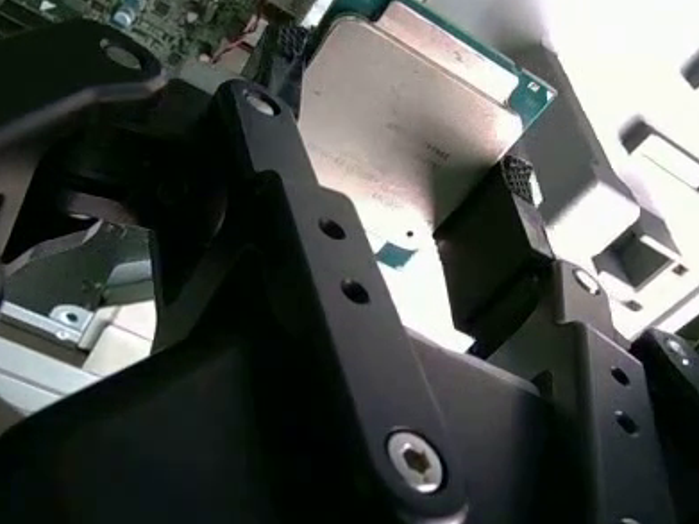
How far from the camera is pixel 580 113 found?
0.324m

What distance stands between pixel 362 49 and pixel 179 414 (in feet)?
0.317

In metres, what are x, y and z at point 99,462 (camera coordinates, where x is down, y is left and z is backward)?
(0.018, 0.022, -0.062)

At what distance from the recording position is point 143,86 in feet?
0.341

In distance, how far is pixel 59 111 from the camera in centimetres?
9.0

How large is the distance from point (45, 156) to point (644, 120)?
1.224ft

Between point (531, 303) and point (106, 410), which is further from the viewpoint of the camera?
point (531, 303)

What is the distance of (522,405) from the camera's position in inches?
3.84

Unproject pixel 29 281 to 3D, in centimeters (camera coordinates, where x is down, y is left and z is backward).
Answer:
(0.8, 12.8, -28.0)

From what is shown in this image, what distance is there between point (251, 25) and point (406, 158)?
8.93 inches

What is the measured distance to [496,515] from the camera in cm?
7.9

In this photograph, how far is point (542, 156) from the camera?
0.317 metres

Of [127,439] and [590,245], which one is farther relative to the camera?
[590,245]

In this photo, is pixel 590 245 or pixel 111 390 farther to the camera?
pixel 590 245

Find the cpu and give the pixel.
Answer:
(403, 113)

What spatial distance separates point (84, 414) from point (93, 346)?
0.247 metres

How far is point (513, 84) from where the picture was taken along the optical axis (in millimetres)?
153

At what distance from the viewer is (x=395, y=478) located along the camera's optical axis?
0.065 metres
